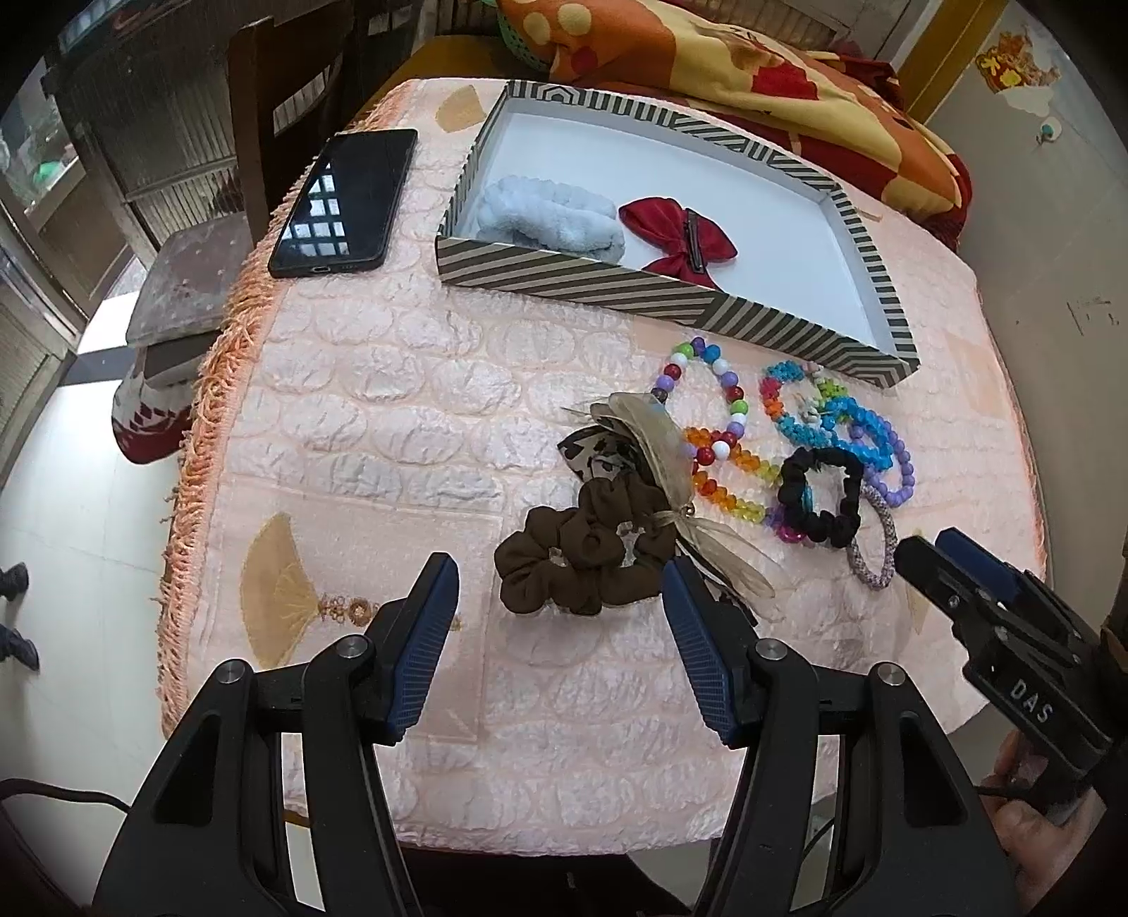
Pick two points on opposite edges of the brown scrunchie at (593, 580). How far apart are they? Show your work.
Actual size ≈ 6.7 cm
Edges: (500, 575), (658, 527)
Size in pixels = √((658 - 500)² + (575 - 527)²) = 165 px
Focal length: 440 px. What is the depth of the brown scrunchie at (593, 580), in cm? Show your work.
Depth = focal length × actual size / size in pixels = 440 × 6.7 / 165 = 17.9 cm
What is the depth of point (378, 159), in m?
0.235
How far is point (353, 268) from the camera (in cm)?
20.8
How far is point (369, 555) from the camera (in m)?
0.168
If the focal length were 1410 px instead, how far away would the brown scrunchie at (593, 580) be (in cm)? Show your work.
Depth = focal length × actual size / size in pixels = 1410 × 6.7 / 165 = 57.3 cm
